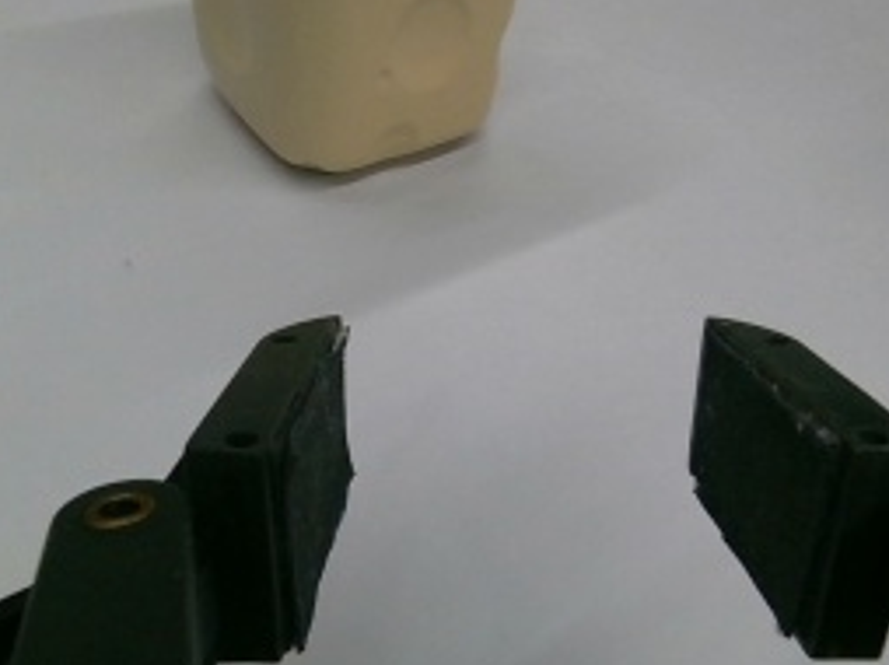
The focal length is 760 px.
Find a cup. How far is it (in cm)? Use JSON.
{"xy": [355, 54], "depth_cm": 20.5}
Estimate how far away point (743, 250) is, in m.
0.251
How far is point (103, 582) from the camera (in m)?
0.063
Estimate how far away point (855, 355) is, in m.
0.228
